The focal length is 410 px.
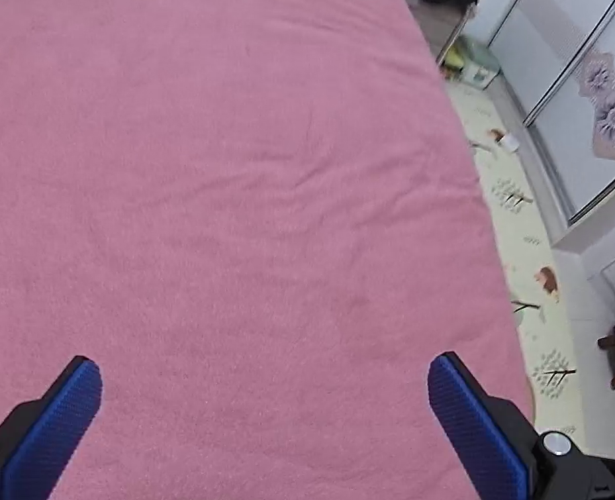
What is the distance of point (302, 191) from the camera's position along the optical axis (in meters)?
0.578

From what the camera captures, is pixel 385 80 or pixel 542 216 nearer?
pixel 385 80

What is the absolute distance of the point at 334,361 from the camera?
1.532 feet

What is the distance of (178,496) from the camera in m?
0.345

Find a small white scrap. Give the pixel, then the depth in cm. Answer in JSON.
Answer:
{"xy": [508, 140], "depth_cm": 175.2}

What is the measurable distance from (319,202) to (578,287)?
1.485 metres

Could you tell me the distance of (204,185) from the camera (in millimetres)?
538

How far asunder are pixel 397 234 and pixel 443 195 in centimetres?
14.4

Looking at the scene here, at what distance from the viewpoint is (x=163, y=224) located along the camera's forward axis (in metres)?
0.493

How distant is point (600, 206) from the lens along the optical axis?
4.217ft

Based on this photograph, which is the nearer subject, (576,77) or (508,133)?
(576,77)

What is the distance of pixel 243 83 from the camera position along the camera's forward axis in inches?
26.19

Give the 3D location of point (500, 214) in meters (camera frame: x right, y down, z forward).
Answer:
(0.770, -0.139, 1.492)

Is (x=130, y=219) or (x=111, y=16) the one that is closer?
(x=130, y=219)

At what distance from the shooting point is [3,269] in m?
0.396

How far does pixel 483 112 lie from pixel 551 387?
4.413 ft

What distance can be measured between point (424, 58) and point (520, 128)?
1.140 metres

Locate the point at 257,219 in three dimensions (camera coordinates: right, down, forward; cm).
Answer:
(-6.5, -4.0, 53.4)

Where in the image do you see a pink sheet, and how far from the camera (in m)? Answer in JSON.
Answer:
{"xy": [143, 146], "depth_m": 0.543}
